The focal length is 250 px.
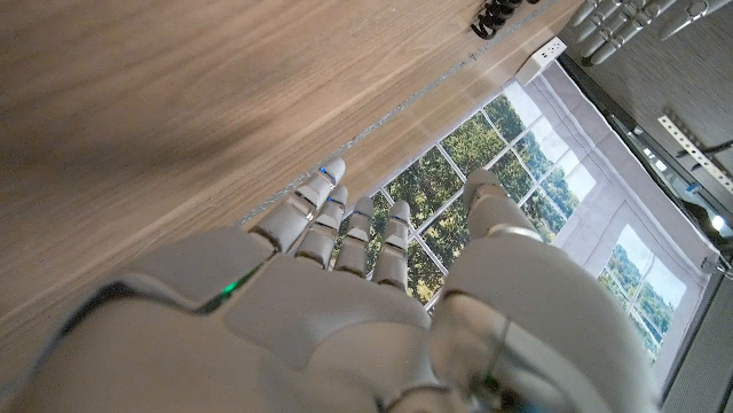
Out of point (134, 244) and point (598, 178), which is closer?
point (134, 244)

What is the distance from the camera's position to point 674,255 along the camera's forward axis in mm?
780

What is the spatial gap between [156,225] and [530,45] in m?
0.81

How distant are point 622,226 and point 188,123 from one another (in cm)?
105.9

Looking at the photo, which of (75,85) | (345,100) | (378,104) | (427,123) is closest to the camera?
(75,85)

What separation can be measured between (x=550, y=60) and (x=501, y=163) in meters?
0.36

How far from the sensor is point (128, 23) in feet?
0.35

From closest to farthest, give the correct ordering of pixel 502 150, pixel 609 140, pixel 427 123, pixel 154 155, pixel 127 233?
1. pixel 154 155
2. pixel 127 233
3. pixel 427 123
4. pixel 502 150
5. pixel 609 140

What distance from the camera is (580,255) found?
0.70 meters

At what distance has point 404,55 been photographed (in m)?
0.27

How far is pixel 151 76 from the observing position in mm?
126

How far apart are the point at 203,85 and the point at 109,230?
0.396 feet

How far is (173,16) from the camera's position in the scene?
114mm

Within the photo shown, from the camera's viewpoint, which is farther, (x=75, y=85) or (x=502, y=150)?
(x=502, y=150)

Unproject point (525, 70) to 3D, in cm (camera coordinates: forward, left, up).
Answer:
(78.0, -47.2, 41.0)

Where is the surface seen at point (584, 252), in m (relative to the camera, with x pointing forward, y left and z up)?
(0.702, -0.590, -0.095)

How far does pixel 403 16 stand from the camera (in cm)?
22.1

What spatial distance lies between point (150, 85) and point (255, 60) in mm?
57

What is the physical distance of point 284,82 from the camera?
0.19m

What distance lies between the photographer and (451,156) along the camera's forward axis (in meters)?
0.67

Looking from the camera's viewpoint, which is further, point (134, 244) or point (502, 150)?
point (502, 150)

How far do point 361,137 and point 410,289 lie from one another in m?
0.35

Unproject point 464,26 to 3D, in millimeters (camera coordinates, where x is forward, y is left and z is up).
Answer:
(314, -115, 215)
